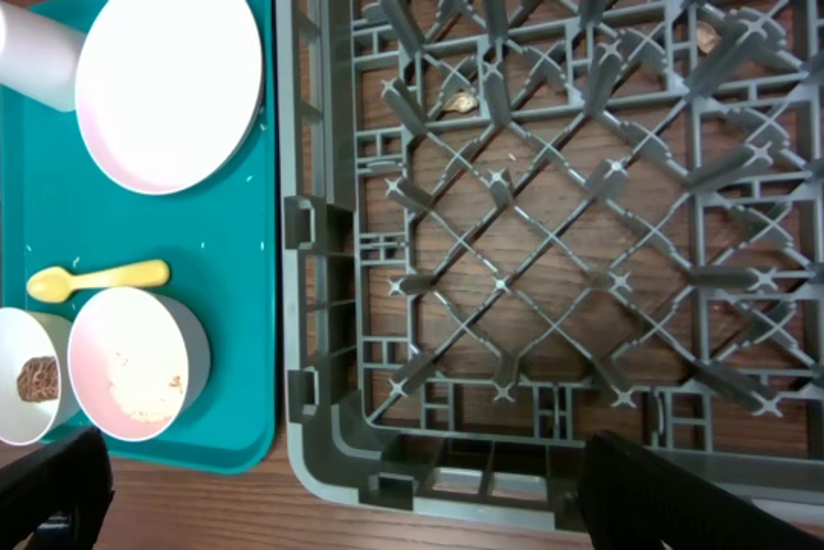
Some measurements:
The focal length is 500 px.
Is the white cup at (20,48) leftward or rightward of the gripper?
left

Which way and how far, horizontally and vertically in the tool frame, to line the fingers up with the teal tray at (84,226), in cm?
left by 24.2, down by 8.0

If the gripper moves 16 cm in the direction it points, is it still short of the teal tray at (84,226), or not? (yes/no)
yes

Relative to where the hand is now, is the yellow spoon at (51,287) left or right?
left

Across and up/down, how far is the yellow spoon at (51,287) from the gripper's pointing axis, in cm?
left by 27.0, down by 12.8

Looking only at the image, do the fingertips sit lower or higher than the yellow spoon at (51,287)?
lower

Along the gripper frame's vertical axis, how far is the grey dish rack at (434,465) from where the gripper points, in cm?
down by 14.8

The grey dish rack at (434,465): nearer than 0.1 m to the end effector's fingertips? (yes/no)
no

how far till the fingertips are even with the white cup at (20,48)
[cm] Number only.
35.0

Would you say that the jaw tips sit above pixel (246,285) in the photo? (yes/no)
no

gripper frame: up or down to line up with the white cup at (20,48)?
up

